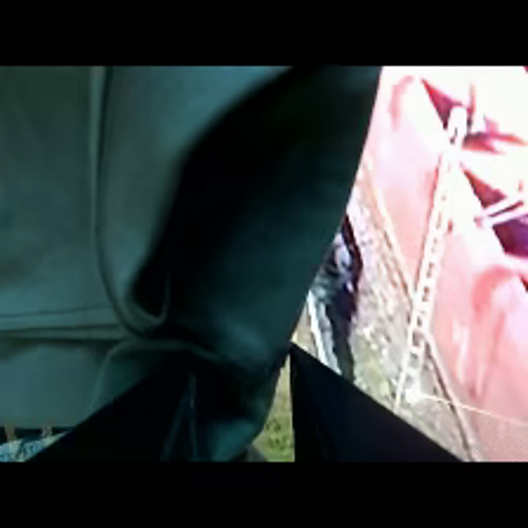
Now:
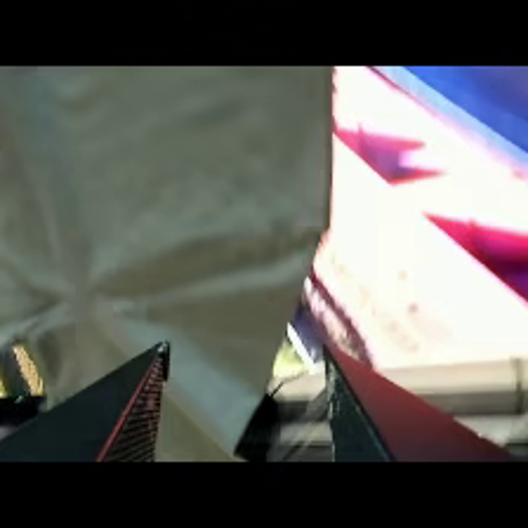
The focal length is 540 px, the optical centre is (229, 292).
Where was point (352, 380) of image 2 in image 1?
on the gripper
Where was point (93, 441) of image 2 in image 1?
on the gripper
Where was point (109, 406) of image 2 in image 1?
on the gripper
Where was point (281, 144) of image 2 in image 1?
out of view
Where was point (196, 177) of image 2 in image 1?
out of view
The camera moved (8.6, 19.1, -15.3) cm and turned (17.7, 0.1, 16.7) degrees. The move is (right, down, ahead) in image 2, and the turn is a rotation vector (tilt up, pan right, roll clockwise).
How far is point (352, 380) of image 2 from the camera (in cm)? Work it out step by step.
Match in image 1: it moves with the camera, so can't triangulate
Estimated depth ~ 13.7 cm
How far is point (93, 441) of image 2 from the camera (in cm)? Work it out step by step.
Match in image 1: it moves with the camera, so can't triangulate
Estimated depth ~ 10.6 cm
